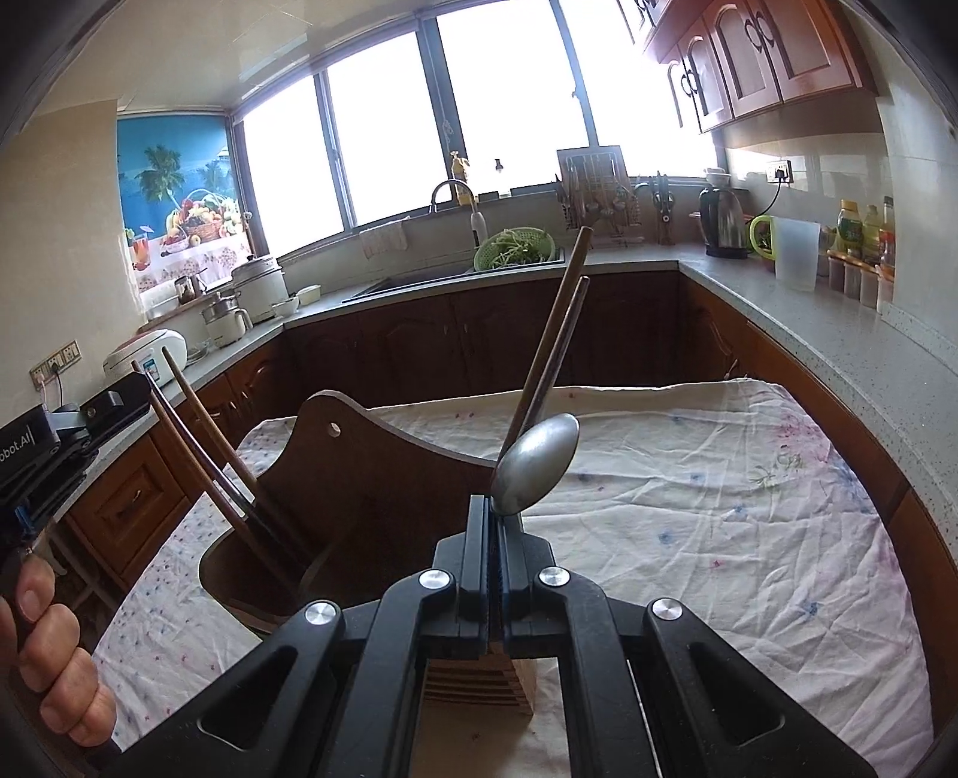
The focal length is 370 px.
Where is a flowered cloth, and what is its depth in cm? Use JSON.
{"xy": [719, 508], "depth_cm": 25.5}
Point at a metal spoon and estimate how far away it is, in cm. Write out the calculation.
Location: (539, 461)
Edges: (496, 513), (573, 416)
Apparent size = √((573 - 496)² + (513 - 416)²) = 124 px
Actual size ≈ 3.8 cm
Depth = focal length × actual size / apparent size = 370 × 3.8 / 124 = 11.3 cm
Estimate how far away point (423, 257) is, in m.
1.58
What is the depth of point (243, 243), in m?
1.71
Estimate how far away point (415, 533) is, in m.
0.16
